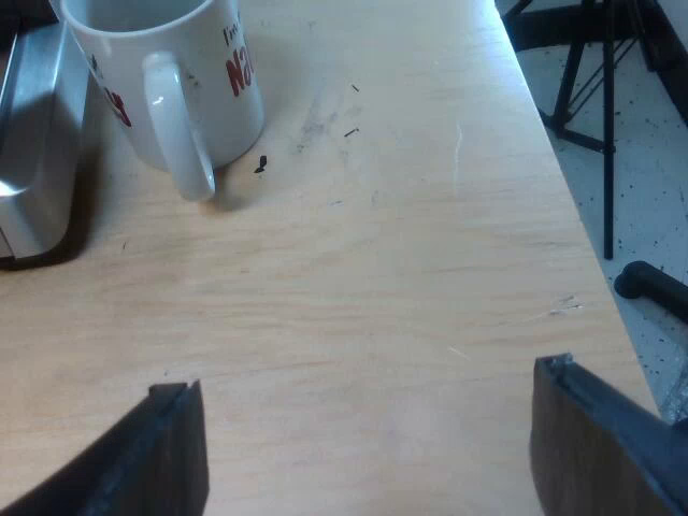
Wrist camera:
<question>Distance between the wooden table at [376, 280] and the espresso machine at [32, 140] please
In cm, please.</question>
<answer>Roughly 18 cm.</answer>
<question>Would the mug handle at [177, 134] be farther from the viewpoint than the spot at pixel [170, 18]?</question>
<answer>No.</answer>
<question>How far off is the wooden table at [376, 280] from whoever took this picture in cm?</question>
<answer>Roughly 33 cm.</answer>
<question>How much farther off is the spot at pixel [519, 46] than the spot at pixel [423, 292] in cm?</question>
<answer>Roughly 123 cm.</answer>
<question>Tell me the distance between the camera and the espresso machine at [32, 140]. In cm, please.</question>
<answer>Roughly 33 cm.</answer>
